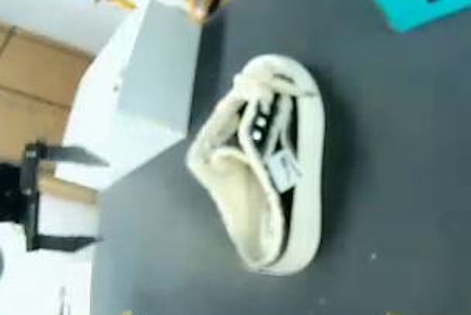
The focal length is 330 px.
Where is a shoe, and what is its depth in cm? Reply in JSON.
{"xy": [254, 155], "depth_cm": 28.5}
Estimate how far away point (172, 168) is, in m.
0.55
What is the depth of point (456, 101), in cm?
25.0
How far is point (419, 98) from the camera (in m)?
0.28
